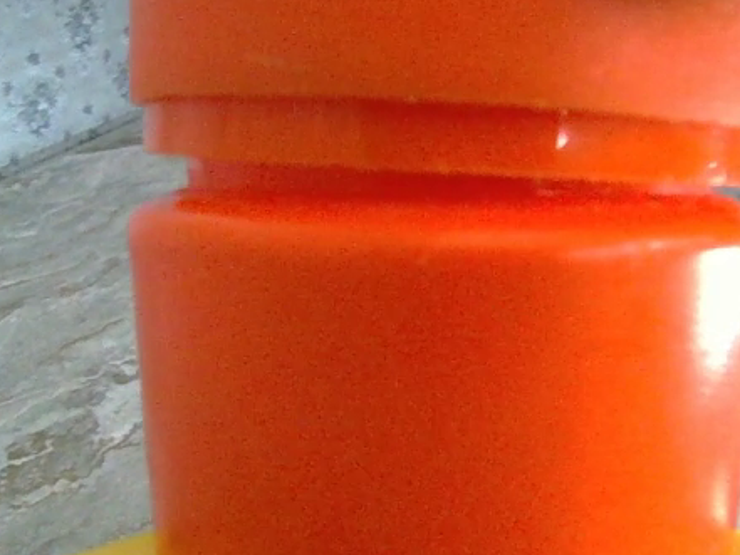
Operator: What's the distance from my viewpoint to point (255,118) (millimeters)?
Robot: 47 mm
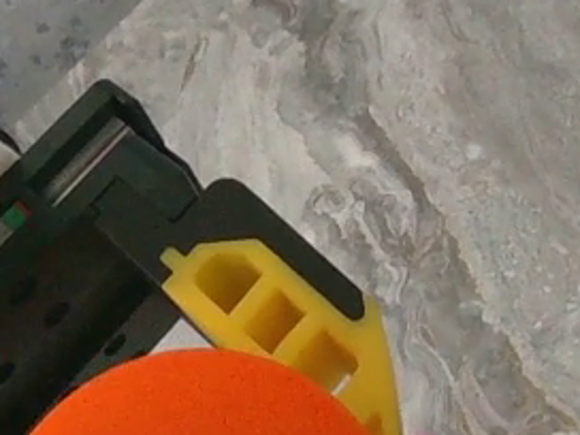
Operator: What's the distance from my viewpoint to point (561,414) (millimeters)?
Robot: 406 mm
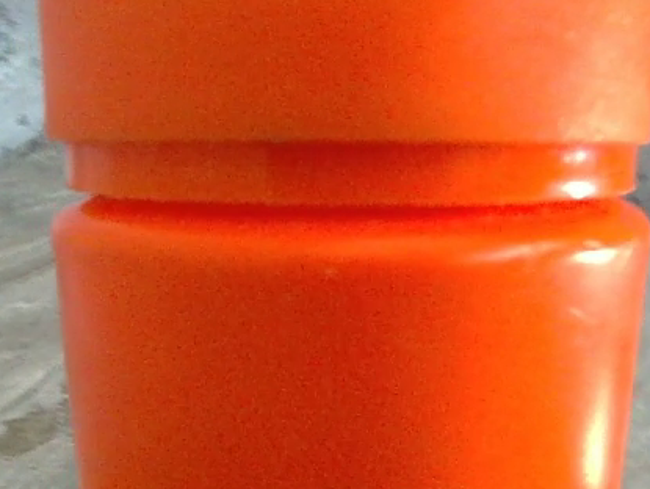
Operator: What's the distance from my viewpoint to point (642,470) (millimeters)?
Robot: 384 mm
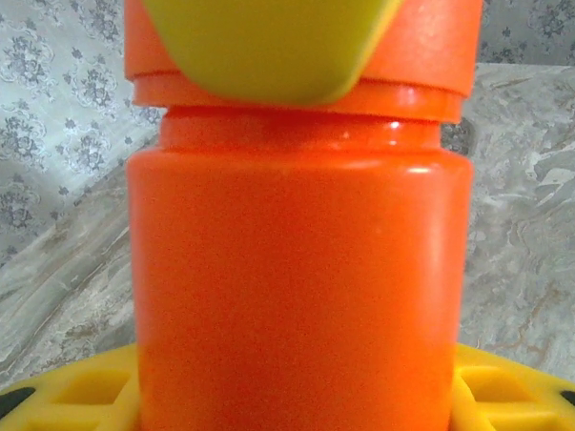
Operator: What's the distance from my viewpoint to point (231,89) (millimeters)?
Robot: 43 mm
